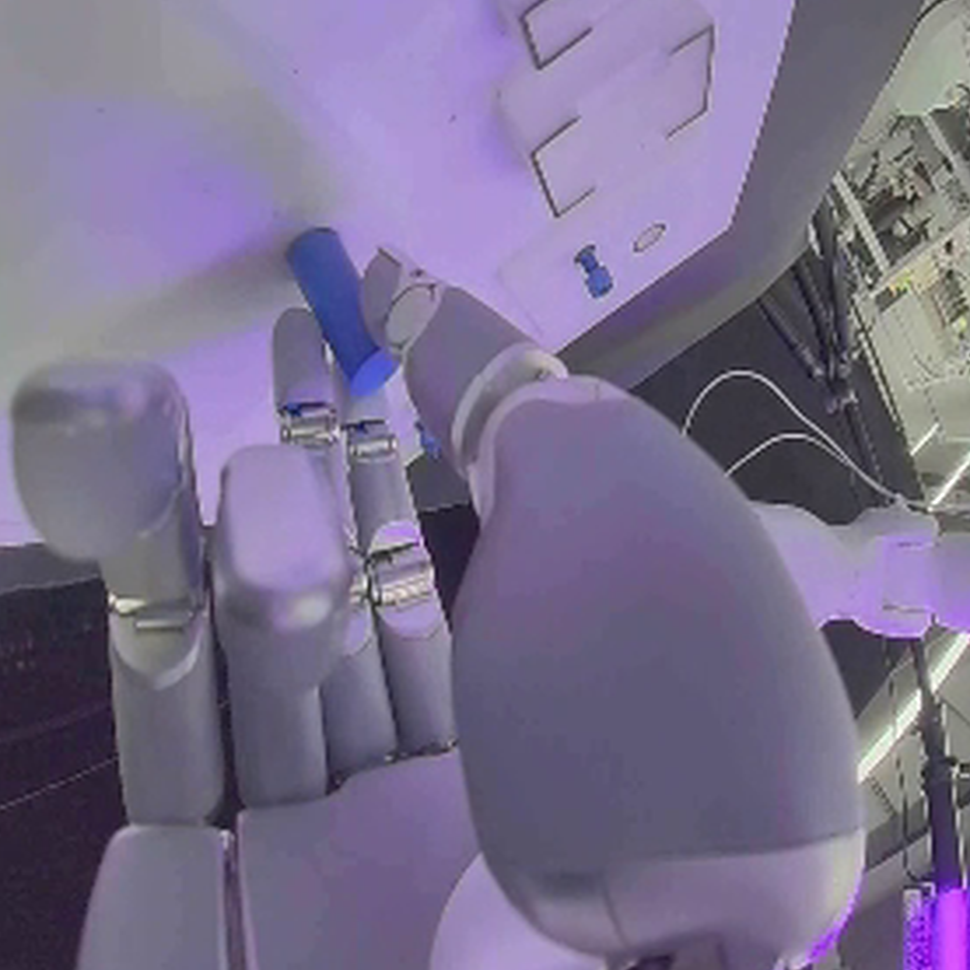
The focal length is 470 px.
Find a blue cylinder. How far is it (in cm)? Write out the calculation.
Position in the image: (330, 281)
Opposite edges: (305, 233), (380, 387)
Span in the image = √((380 - 305)² + (387 - 233)²) = 171 px
Real span ≈ 4.3 cm
Depth = focal length · real span / span in the image = 470 · 4.3 / 171 = 11.8 cm
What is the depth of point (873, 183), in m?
2.538
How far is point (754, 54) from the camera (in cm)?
14.9
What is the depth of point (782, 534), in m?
0.354
